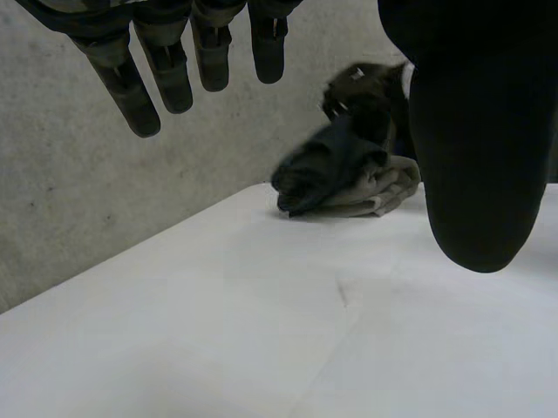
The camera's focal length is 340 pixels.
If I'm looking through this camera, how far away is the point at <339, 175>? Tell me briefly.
The camera is 58.7 cm from the point at <339, 175>.

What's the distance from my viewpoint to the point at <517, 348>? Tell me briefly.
Approximately 29.0 cm.

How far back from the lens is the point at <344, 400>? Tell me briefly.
Roughly 27.7 cm from the viewpoint.

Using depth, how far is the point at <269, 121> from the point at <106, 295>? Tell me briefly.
Close to 71.0 cm.

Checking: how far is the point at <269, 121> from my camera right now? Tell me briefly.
I'd estimate 106.1 cm.

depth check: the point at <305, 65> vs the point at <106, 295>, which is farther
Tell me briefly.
The point at <305, 65> is the farther one.

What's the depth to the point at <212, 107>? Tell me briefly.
Maybe 88.2 cm.

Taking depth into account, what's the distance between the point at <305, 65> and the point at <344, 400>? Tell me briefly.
Just about 112.4 cm.

